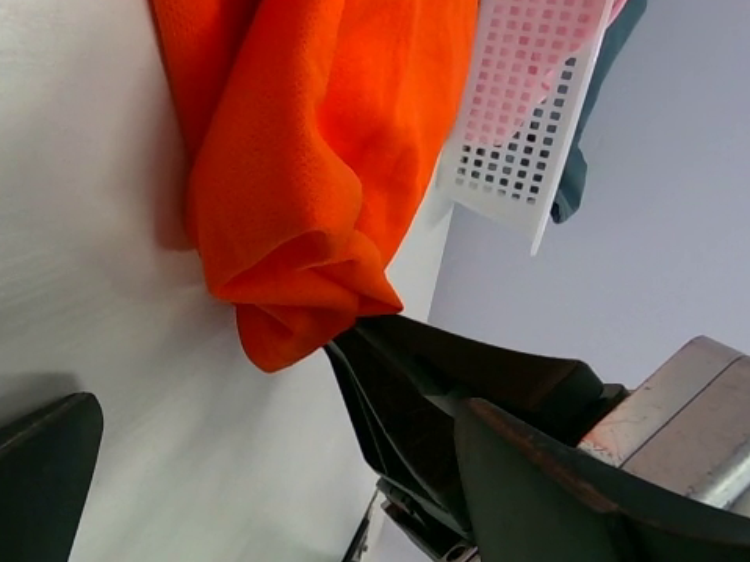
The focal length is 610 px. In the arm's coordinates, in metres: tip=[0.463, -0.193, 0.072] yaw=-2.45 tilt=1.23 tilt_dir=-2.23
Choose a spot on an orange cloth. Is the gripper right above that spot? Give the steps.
Orange cloth: at (317, 64)
Where the gripper would land: (128, 367)
Offset right in the image ≈ 0.046 m
Offset up in the image ≈ 0.067 m
Image right, in the arm's axes = (cos(yaw), sin(yaw)) = (cos(-2.45), sin(-2.45)) = (-0.770, -0.638)
Image up, in the arm's axes = (-sin(yaw), cos(yaw)) = (0.638, -0.770)
Move = offset right × image right + offset up × image up = 0.046 × (-0.770, -0.638) + 0.067 × (0.638, -0.770) = (0.007, -0.081) m
Target = tip + move = (0.463, -0.193) + (0.007, -0.081) = (0.470, -0.274) m
Distance to move = √(0.007² + (-0.081)²) = 0.081 m
Lined up (within 0.02 m)? 0.081 ≥ 0.02, so no
